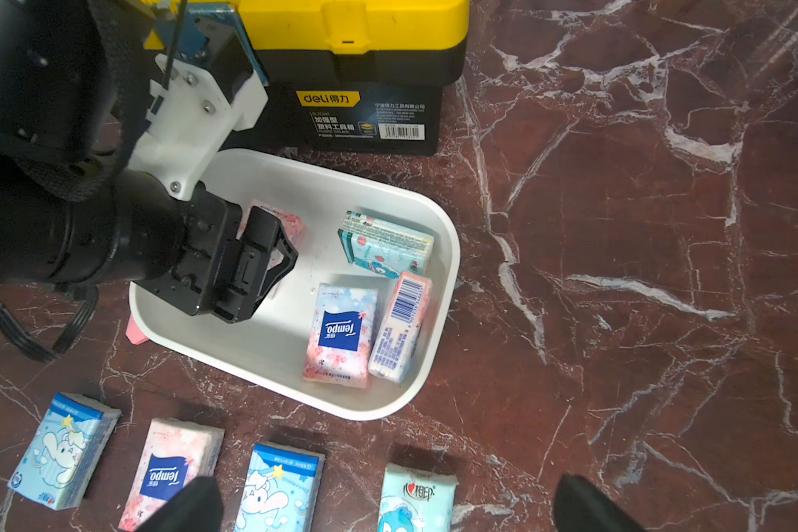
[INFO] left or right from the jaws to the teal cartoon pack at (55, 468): Left.
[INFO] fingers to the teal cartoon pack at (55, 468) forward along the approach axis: 13.0 centimeters.
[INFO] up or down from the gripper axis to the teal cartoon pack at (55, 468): Down.
